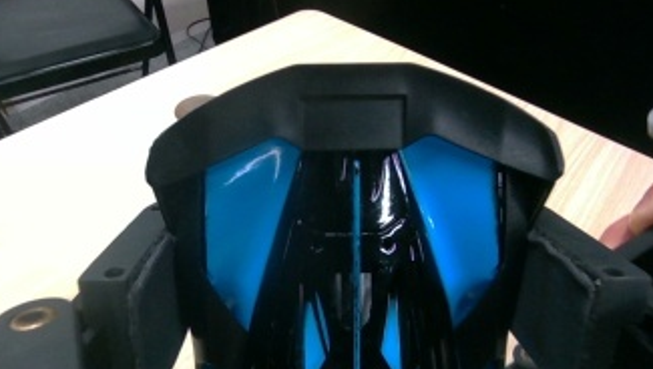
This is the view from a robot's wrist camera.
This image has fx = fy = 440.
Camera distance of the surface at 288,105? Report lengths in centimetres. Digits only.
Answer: 6.7
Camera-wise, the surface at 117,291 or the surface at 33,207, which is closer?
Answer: surface at 117,291
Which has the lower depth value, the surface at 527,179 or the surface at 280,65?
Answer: surface at 527,179
